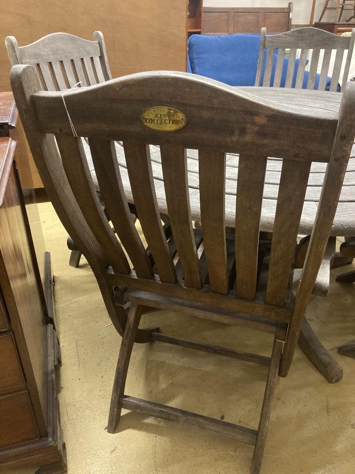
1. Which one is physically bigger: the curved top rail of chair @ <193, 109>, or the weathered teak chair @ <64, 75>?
That's the weathered teak chair.
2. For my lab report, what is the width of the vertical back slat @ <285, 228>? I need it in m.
Probably around 0.05 m.
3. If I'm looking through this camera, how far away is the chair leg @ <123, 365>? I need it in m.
It's roughly 1.53 m from the lens.
